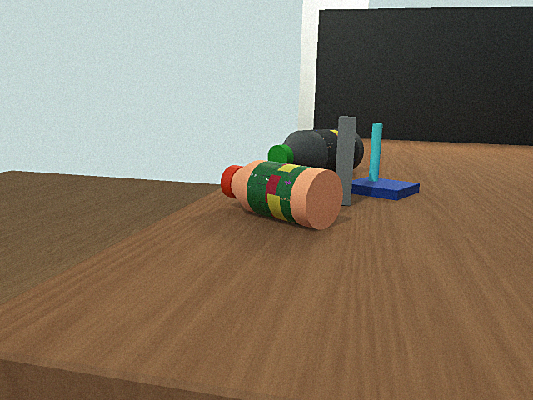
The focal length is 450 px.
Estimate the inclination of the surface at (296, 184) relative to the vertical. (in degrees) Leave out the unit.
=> 32
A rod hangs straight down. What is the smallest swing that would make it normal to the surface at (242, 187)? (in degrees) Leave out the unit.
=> 85
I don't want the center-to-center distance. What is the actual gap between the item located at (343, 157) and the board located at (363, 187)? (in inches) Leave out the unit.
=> 1.0
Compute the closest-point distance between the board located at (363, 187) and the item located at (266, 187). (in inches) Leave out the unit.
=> 4.7
